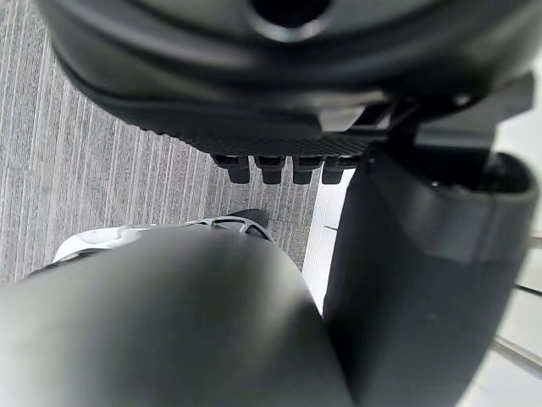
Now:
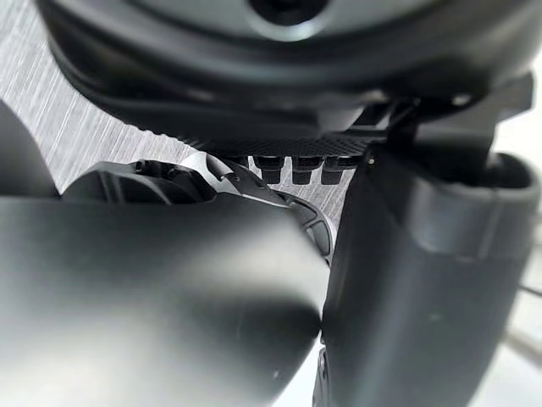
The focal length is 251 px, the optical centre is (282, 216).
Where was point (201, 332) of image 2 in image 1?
out of view
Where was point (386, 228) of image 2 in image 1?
on the gripper
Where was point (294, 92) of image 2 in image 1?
on the gripper
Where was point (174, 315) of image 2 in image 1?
out of view
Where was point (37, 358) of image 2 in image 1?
out of view
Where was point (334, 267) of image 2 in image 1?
on the gripper
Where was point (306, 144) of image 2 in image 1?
on the gripper
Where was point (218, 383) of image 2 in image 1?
out of view
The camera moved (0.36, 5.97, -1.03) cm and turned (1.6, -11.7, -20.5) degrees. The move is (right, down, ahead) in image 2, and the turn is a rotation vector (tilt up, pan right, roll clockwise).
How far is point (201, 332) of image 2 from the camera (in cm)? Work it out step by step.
In image 1: out of view, so can't triangulate
Depth by eye ≈ 6.3 cm
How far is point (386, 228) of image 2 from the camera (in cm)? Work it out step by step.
In image 1: it moves with the camera, so can't triangulate
Depth by eye ≈ 5.0 cm
